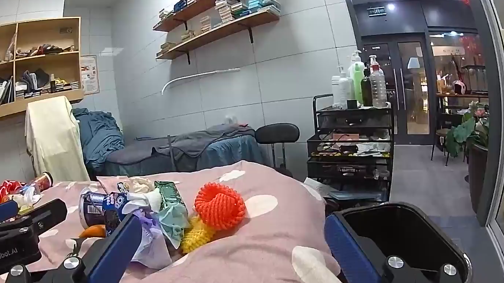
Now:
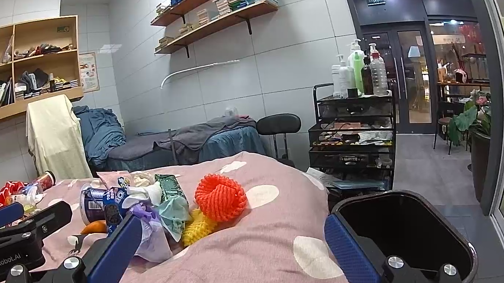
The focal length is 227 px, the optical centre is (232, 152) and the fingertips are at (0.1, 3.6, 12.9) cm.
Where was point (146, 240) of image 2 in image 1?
[146, 246]
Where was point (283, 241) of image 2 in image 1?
[281, 250]
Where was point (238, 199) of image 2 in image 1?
[237, 208]
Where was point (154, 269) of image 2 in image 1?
[154, 276]
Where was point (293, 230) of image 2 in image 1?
[292, 239]
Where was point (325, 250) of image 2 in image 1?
[322, 260]
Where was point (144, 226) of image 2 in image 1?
[145, 233]
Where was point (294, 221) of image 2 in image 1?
[293, 230]
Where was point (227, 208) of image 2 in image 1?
[227, 217]
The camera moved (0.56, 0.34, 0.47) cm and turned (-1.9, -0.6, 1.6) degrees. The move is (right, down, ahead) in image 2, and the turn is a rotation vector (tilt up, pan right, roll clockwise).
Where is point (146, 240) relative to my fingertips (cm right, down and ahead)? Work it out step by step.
In image 1: (146, 246)
Lens distortion: too large to triangulate
Depth ≈ 24.2 cm
Right of the camera ≈ -10.4 cm
Down from the camera ≈ 10.5 cm
From the fingertips = (right, down, depth) - fingertips = (-10.4, 10.5, 24.2) - (0.1, 3.6, 12.9) = (-10.5, 6.9, 11.3) cm
Between the fingers? no
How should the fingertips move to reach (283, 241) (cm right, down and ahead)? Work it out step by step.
In image 1: (281, 250)
Lens distortion: small
Without the rotation = (281, 250) rotated by (1.9, 0.6, -1.6) degrees = (285, 240)
Parallax in x = 285 - 283 = 2 px, too small to triangulate
Depth ≈ 23.6 cm
Right of the camera ≈ 5.6 cm
Down from the camera ≈ 9.9 cm
From the fingertips = (right, down, depth) - fingertips = (5.6, 9.9, 23.6) - (0.1, 3.6, 12.9) = (5.5, 6.3, 10.7) cm
Between the fingers? no
